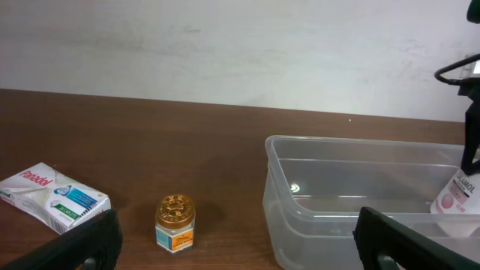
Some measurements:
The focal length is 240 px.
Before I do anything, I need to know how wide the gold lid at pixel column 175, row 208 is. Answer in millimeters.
38 millimeters.
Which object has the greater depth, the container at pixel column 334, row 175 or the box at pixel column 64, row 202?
The container.
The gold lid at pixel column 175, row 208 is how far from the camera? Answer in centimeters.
24.8 centimeters.
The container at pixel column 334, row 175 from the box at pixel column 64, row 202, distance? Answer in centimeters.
33.6 centimeters.
